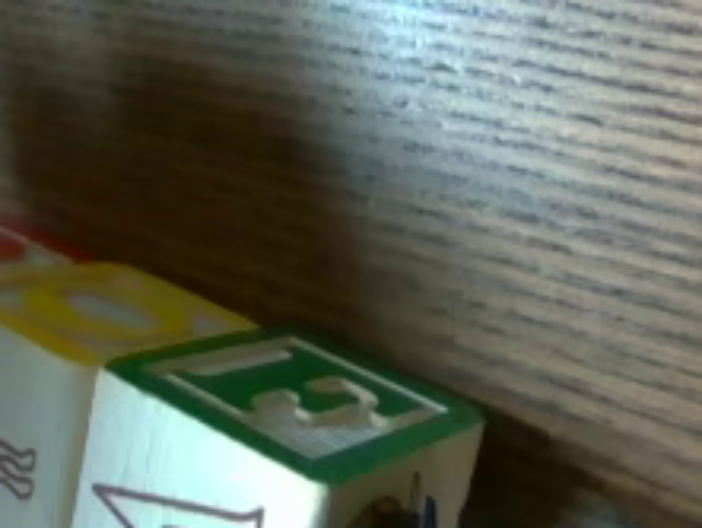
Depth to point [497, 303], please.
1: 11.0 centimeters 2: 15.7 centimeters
1

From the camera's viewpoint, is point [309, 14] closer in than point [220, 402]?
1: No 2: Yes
1

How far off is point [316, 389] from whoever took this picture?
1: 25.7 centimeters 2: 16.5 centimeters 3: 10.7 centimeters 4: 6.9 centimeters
3

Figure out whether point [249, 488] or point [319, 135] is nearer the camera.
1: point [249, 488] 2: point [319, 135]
1

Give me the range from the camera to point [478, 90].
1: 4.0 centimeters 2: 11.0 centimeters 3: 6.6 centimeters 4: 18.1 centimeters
2

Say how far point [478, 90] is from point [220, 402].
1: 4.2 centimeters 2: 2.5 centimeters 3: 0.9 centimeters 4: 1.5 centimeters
1

